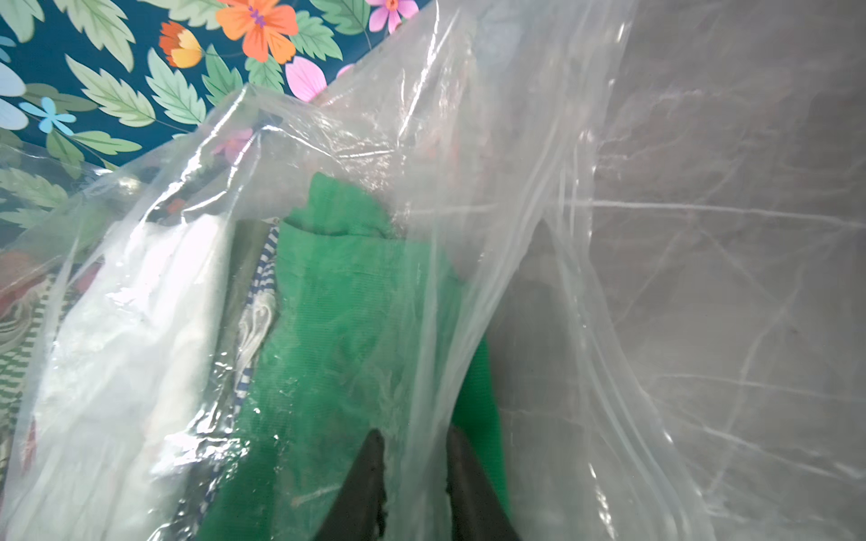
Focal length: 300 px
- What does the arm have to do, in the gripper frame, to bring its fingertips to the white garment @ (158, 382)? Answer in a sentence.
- Go 15.5 cm left, 4.6 cm down and 6.7 cm forward.
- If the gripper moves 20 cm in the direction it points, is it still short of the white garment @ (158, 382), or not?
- nope
